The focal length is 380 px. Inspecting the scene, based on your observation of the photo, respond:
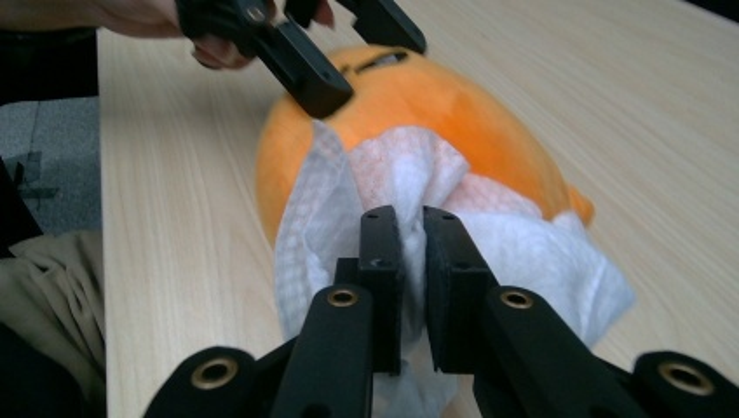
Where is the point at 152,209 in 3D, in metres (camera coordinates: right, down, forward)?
(-0.131, 0.001, 0.227)

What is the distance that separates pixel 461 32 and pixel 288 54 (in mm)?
283

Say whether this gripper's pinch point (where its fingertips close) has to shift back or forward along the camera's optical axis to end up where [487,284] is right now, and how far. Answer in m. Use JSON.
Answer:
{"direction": "back", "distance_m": 0.041}

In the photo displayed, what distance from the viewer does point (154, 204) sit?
0.230 meters

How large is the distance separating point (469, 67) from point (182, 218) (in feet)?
0.860

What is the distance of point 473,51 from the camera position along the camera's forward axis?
35.1 cm

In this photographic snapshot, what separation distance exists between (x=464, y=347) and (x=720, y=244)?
0.228 meters

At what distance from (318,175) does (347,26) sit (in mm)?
322

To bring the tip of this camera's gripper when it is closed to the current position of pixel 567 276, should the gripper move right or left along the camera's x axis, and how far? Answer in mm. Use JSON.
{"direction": "right", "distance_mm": 45}

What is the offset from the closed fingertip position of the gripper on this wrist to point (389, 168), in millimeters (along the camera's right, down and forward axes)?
(-3, -19, 1)

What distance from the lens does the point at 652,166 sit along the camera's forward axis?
0.255m

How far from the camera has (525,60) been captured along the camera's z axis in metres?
0.341

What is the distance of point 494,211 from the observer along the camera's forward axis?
4.64 inches

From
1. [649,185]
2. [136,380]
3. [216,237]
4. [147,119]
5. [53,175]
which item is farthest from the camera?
[53,175]

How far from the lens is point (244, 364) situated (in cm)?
5.7

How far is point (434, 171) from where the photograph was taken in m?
0.117

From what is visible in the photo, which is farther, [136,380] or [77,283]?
[77,283]

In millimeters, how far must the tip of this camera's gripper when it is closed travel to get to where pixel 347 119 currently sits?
48

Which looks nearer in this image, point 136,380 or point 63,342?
point 136,380

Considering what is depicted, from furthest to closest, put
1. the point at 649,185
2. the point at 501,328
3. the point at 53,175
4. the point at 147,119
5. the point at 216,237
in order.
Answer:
the point at 53,175 > the point at 147,119 > the point at 649,185 > the point at 216,237 > the point at 501,328

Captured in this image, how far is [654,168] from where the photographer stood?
0.830ft

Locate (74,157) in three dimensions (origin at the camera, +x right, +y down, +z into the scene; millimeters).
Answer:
(-937, -162, 1193)

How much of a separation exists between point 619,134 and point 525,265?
0.234m

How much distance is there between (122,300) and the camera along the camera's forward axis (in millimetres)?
190

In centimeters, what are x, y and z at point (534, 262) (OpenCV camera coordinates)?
(4.5, 1.4, 10.2)

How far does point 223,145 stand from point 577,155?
0.806 feet

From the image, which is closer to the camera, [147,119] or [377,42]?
[377,42]
